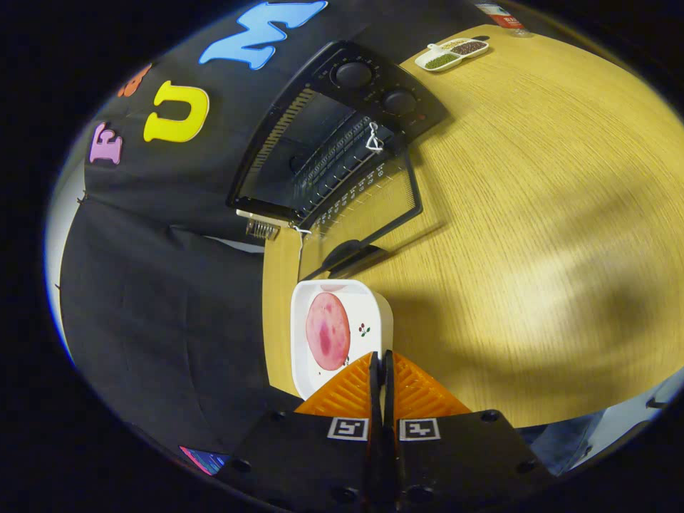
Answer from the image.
What distance is there between the surface at (x=438, y=387) and the tabletop at (x=532, y=214), in centimeters? Answer in JSON. -> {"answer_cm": 16.9}
The surface at (x=278, y=249) — depth, in centimeters? Answer in JSON. -> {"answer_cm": 67.7}
Hey, which is nearer the camera, the tabletop at (x=532, y=214) or the surface at (x=211, y=199)? Answer in JSON. -> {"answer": "tabletop at (x=532, y=214)"}
The surface at (x=216, y=182) vs the surface at (x=432, y=297): is the first one nearer the camera? Answer in JSON. -> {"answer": false}
Give an estimate of the distance between the surface at (x=239, y=402) and the surface at (x=278, y=249). (in centimeters) Answer in JSON. -> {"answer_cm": 65.4}
The surface at (x=546, y=405) and the surface at (x=239, y=402): which one is nearer to the camera? Answer in JSON. -> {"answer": "surface at (x=546, y=405)"}
